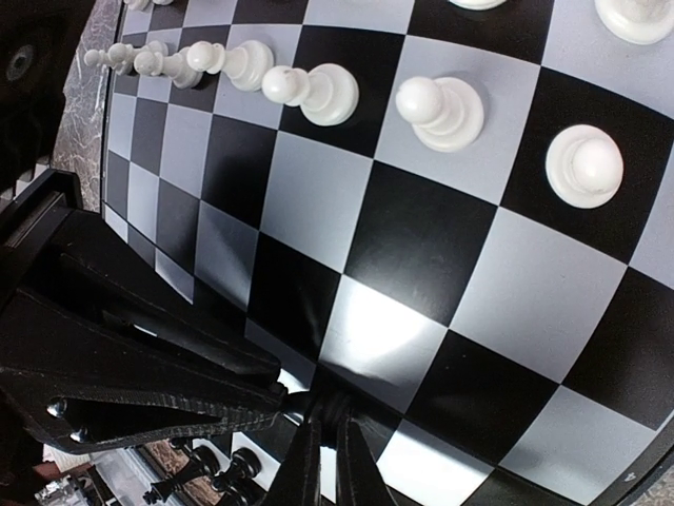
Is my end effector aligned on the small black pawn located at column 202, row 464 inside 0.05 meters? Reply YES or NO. NO.
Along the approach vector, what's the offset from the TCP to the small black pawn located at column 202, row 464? Approx. 3.8 centimeters.
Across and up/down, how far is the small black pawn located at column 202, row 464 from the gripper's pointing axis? Left: 6.8 centimeters, down: 8.8 centimeters.
